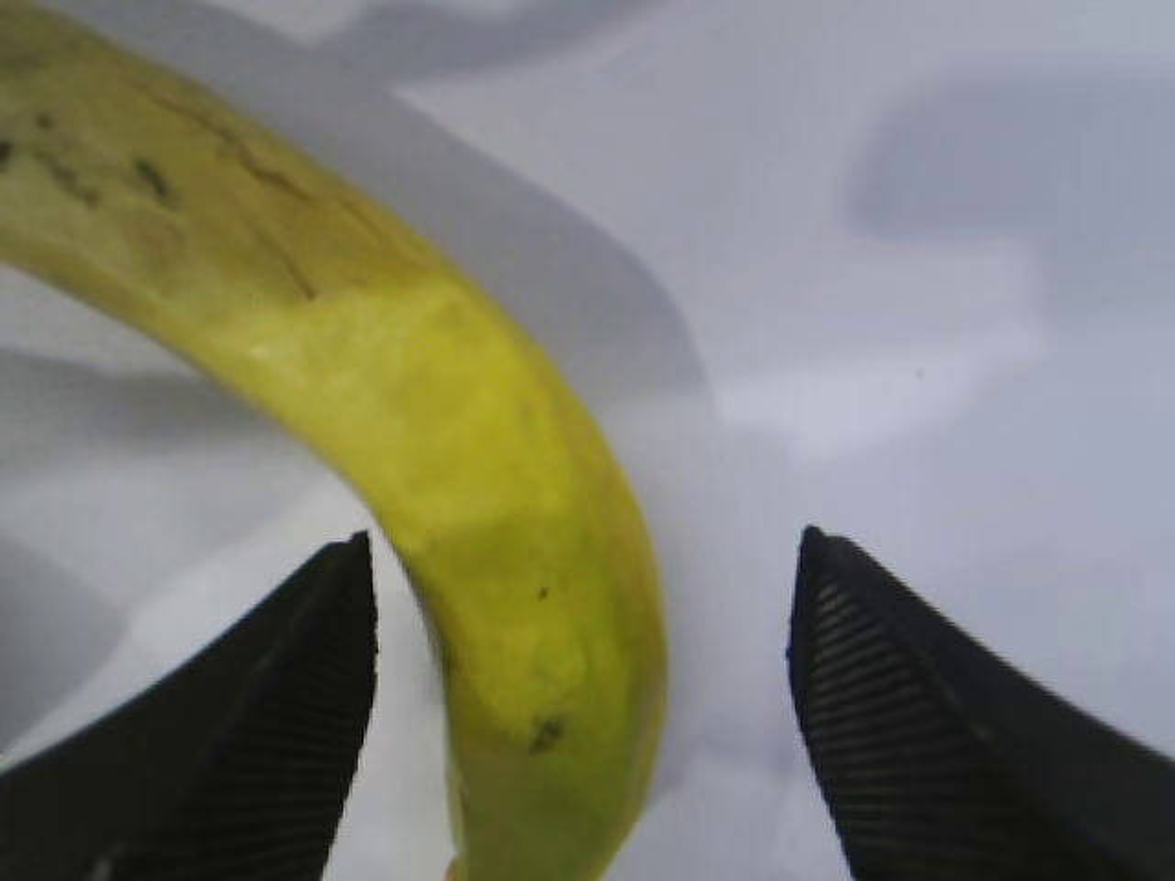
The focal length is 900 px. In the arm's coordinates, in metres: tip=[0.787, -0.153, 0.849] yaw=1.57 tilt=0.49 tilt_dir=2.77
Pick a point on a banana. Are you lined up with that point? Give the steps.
Banana: pixel (153, 202)
Spot straight below the gripper: (582, 596)
Offset right in the image ≈ -0.051 m
Offset up in the image ≈ 0.048 m
Image right, in the arm's axes = (cos(yaw), sin(yaw)) = (cos(1.57), sin(1.57)) = (0.001, 1.000)
Image up, in the arm's axes = (-sin(yaw), cos(yaw)) = (-1.000, 0.001)
Move = offset right × image right + offset up × image up = -0.051 × (0.001, 1.000) + 0.048 × (-1.000, 0.001) = (-0.048, -0.051) m
New position = tip + move = (0.787, -0.153) + (-0.048, -0.051) = (0.739, -0.204) m
Distance to move = √((-0.048)² + (-0.051)²) = 0.070 m
Lined up (within 0.02 m)? 0.070 ≥ 0.02, so no
